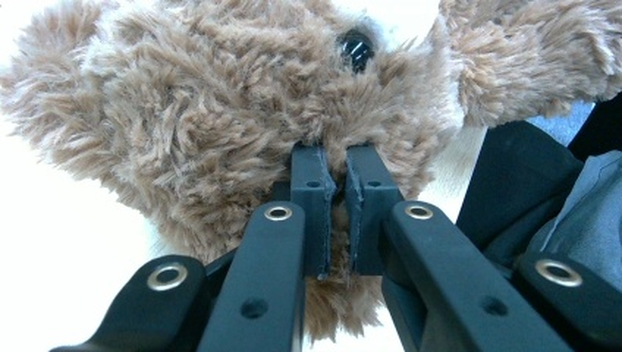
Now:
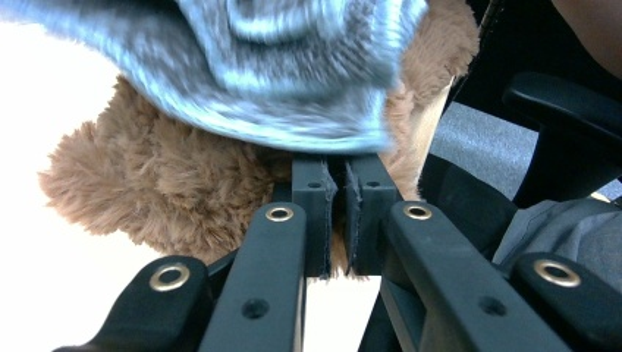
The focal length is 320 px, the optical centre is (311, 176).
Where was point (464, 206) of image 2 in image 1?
[525, 151]
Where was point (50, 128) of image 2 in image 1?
hidden
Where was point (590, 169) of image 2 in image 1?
out of view
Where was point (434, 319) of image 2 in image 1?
on the gripper
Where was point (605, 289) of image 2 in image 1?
on the gripper
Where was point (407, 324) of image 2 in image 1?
on the gripper
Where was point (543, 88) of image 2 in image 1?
out of view
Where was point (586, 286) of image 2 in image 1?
on the gripper
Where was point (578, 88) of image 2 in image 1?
out of view
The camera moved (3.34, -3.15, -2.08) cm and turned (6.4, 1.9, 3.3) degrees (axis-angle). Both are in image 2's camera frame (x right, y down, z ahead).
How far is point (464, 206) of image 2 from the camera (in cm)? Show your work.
Match in image 1: (525, 151)
Lens distortion: small
Corrected for the turn = (525, 151) rotated by (-6.4, -1.9, -3.3) degrees = (508, 175)
Parallax in x = 508 − 464 = 44 px
Pixels from centre = 508 − 311 = 197 px
Depth = (focal length × move right − pixels from centre × move ahead) / parallax = (320 × 3.34 − 197 × (-2.08)) / 44 = (1068.8 − (-409.76)) / 44 = 1478.56 / 44 = 33.6 cm
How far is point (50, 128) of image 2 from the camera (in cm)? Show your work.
Match in image 1: hidden, so can't triangulate
Depth ≈ 22.8 cm
